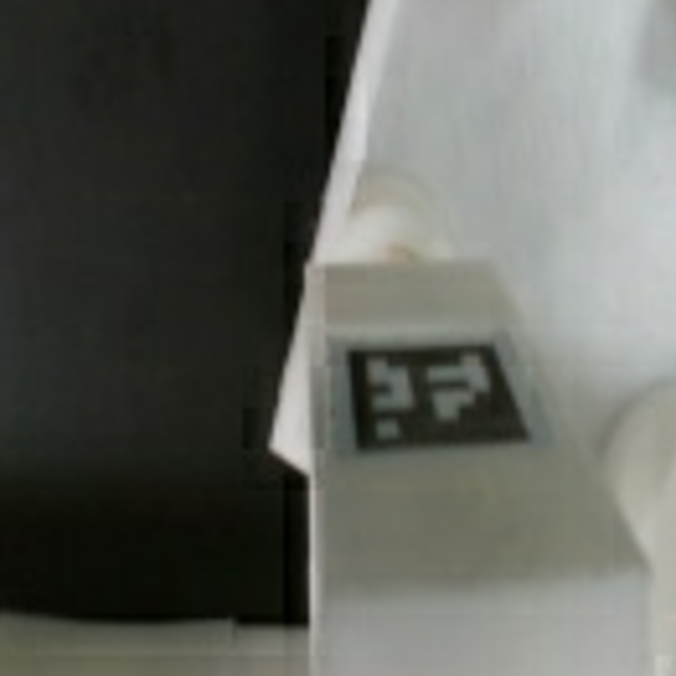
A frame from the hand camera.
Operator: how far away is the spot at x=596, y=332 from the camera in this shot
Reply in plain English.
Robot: I'd say 172 mm.
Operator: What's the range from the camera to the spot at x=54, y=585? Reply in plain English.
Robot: Depth: 185 mm.
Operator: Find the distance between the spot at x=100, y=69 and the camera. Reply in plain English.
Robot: Depth: 169 mm.
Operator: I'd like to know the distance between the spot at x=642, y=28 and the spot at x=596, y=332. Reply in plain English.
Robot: Approximately 37 mm.
